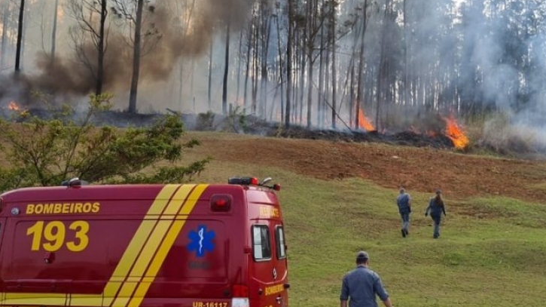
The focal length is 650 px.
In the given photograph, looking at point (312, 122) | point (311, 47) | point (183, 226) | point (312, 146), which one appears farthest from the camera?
point (312, 122)

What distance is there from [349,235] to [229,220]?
1498 cm

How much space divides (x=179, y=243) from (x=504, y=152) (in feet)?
153

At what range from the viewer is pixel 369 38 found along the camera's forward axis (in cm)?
7190

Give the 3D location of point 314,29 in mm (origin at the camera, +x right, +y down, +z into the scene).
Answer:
(3546, -10584, 56124)

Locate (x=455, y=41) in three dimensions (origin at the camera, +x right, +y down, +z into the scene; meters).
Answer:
(18.96, -11.67, 68.32)

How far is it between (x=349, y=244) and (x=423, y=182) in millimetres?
11547

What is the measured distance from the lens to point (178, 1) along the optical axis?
64.3m

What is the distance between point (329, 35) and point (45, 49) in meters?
27.1

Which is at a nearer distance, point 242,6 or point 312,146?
point 312,146

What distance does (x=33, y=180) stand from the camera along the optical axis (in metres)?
14.4

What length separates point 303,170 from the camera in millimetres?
31032

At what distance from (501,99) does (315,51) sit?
786 inches

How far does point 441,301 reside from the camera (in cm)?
1378

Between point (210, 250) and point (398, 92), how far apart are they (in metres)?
69.2

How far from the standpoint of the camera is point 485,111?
62.7 meters

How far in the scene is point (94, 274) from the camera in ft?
25.8

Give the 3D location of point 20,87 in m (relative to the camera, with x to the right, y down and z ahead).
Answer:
(-17.97, -4.67, 46.30)

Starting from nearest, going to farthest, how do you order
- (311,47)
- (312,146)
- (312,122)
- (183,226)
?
1. (183,226)
2. (312,146)
3. (311,47)
4. (312,122)

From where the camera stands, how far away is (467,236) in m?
21.9

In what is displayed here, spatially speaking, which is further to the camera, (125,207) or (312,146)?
(312,146)

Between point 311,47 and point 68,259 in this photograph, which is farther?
point 311,47

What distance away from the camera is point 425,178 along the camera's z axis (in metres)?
32.0
